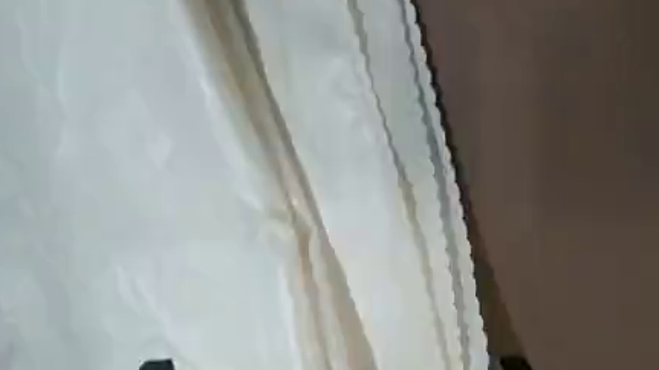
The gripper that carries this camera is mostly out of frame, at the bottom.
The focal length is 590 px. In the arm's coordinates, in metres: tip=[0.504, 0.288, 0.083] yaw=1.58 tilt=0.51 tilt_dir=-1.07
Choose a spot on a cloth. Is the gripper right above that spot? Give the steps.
Cloth: at (165, 147)
Where the gripper would land: (446, 237)
Gap right in the image ≈ -0.133 m
Gap up in the image ≈ 0.018 m
Image right, in the arm's axes = (cos(yaw), sin(yaw)) = (cos(1.58), sin(1.58)) = (-0.009, 1.000)
Image up, in the arm's axes = (-sin(yaw), cos(yaw)) = (-1.000, -0.009)
Move = gap right · image right + gap up · image up = -0.133 · (-0.009, 1.000) + 0.018 · (-1.000, -0.009) = (-0.017, -0.133) m
New position = tip + move = (0.504, 0.288) + (-0.017, -0.133) = (0.487, 0.155) m
Length of the move = √((-0.017)² + (-0.133)²) = 0.134 m
Lined up (within 0.02 m)? 0.134 ≥ 0.02, so no
